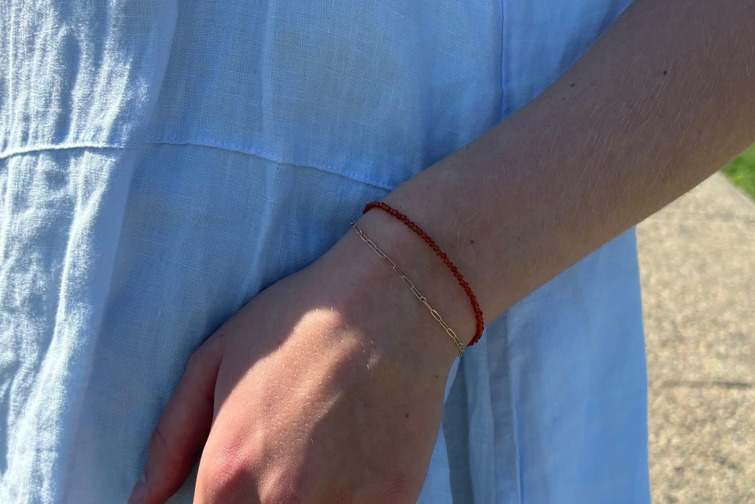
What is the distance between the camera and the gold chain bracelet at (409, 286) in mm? About 418 millimetres.
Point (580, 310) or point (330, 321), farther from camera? Point (580, 310).
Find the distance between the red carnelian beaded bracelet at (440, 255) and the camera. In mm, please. About 420 millimetres.
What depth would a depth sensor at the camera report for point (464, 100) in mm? About 472 millimetres.
